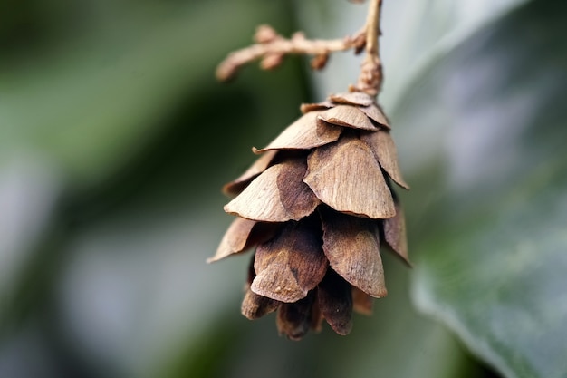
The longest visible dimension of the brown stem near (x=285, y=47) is fifteen millimetres.
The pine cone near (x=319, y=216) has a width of eighteen millimetres.
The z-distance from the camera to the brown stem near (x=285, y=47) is eighty-two millimetres.
